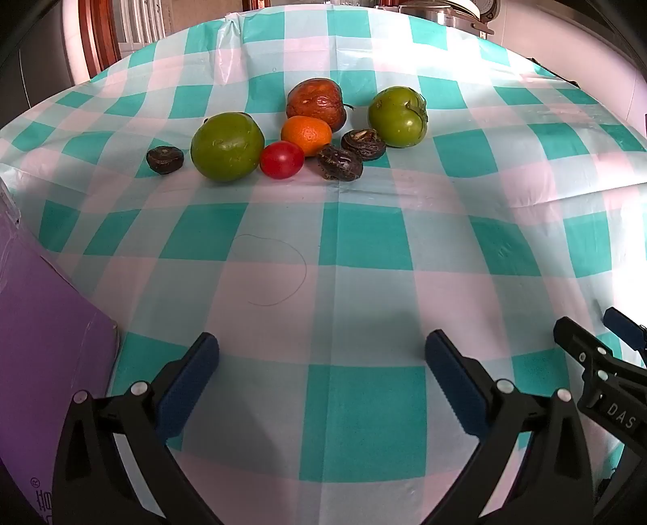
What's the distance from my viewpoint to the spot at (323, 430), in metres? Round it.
Approximately 0.09m
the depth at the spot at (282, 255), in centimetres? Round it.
Approximately 15cm
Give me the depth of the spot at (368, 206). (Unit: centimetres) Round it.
Approximately 17cm
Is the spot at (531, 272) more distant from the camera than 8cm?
Yep
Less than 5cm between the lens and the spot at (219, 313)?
Nope
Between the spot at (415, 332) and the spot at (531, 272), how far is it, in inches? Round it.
Approximately 5in
